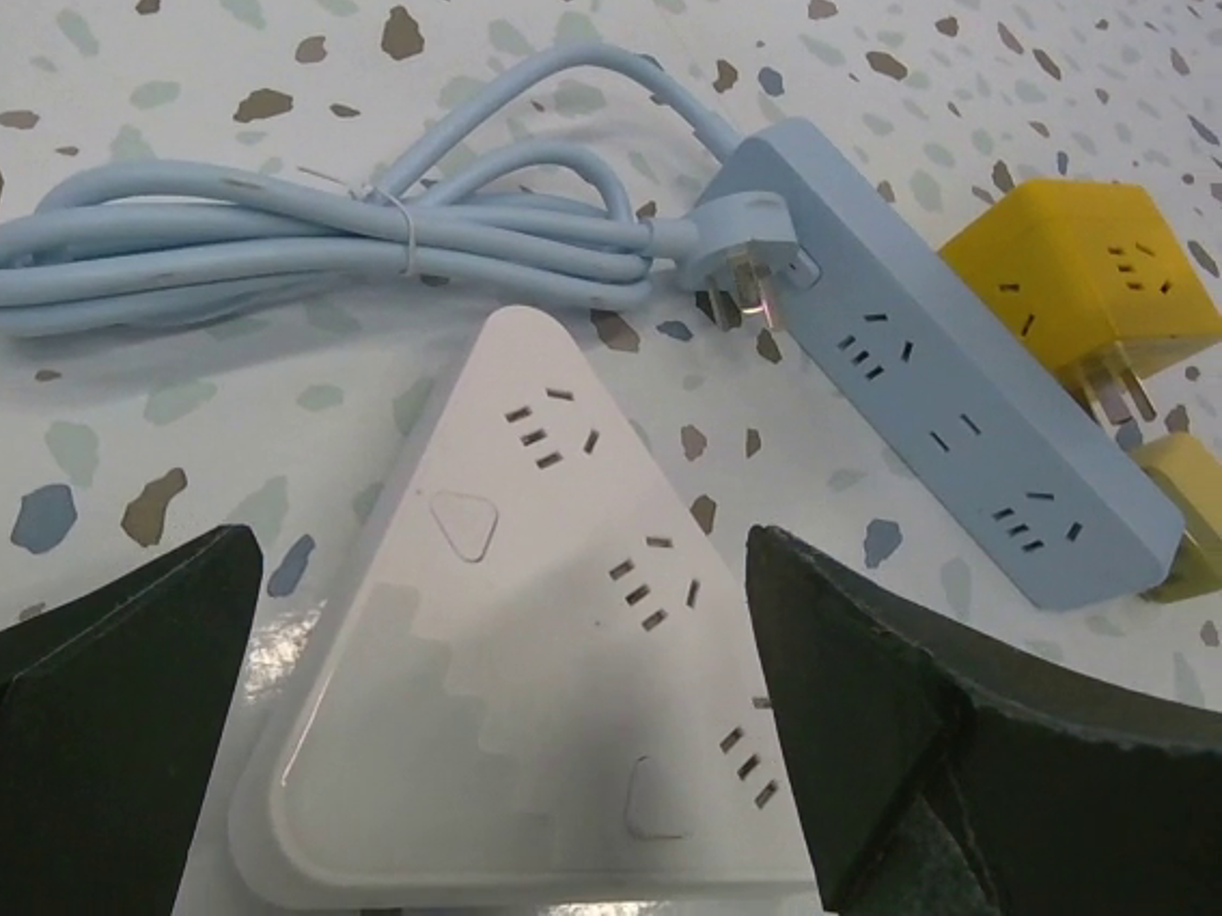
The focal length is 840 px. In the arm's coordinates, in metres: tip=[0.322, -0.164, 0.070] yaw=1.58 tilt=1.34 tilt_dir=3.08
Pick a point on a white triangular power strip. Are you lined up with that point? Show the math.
White triangular power strip: pixel (524, 716)
Where the gripper would land if it went straight down: (474, 575)
Gap right in the image ≈ 0.011 m
Gap up in the image ≈ -0.026 m
Image right, in the arm's axes = (cos(yaw), sin(yaw)) = (cos(1.58), sin(1.58)) = (-0.009, 1.000)
Image up, in the arm's axes = (-sin(yaw), cos(yaw)) = (-1.000, -0.009)
Move = gap right × image right + gap up × image up = 0.011 × (-0.009, 1.000) + (-0.026) × (-1.000, -0.009) = (0.026, 0.011) m
Target = tip + move = (0.322, -0.164) + (0.026, 0.011) = (0.348, -0.153) m
Distance to move = √(0.026² + 0.011²) = 0.028 m
Lined up (within 0.02 m)? 0.028 ≥ 0.02, so no
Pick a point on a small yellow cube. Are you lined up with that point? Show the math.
Small yellow cube: pixel (1076, 259)
Where the gripper would land if it went straight down: (474, 575)
Gap right in the image ≈ 0.177 m
Gap up in the image ≈ 0.106 m
Image right, in the arm's axes = (cos(yaw), sin(yaw)) = (cos(1.58), sin(1.58)) = (-0.009, 1.000)
Image up, in the arm's axes = (-sin(yaw), cos(yaw)) = (-1.000, -0.009)
Move = gap right × image right + gap up × image up = 0.177 × (-0.009, 1.000) + 0.106 × (-1.000, -0.009) = (-0.108, 0.176) m
Target = tip + move = (0.322, -0.164) + (-0.108, 0.176) = (0.214, 0.012) m
Distance to move = √((-0.108)² + 0.176²) = 0.206 m
Lined up (within 0.02 m)? 0.206 ≥ 0.02, so no
